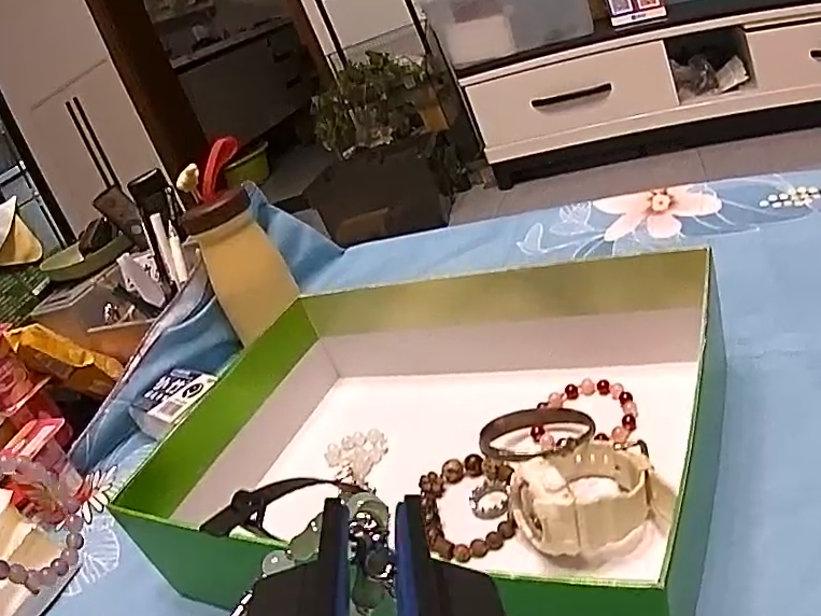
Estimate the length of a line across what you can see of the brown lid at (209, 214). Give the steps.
Actual size ≈ 5.8 cm
Edges: (184, 226), (247, 197)
Size in the image = sqrt((247 - 184)^2 + (226 - 197)^2) = 69 px
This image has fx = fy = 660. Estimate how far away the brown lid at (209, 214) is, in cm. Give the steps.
Depth = focal length * actual size / size in the image = 660 * 5.8 / 69 = 55.5 cm
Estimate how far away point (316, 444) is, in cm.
42.9
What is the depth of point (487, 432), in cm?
34.3
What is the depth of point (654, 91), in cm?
162.8
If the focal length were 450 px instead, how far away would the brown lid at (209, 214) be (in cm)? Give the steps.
Depth = focal length * actual size / size in the image = 450 * 5.8 / 69 = 37.8 cm
